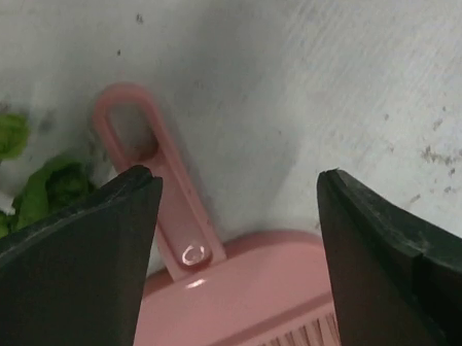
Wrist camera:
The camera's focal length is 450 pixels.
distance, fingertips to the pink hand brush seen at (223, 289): 7.0 cm.
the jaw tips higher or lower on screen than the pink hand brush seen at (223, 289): Higher.
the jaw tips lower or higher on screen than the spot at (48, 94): Lower.
